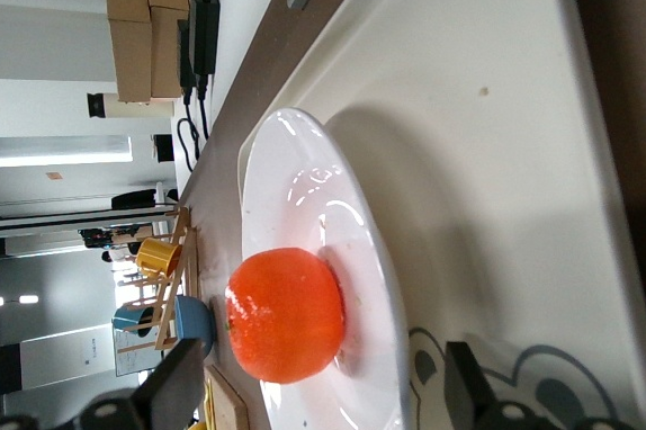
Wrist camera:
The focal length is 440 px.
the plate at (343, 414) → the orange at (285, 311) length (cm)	9
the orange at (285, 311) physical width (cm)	6
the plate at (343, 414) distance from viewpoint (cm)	25
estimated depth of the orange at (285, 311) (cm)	21
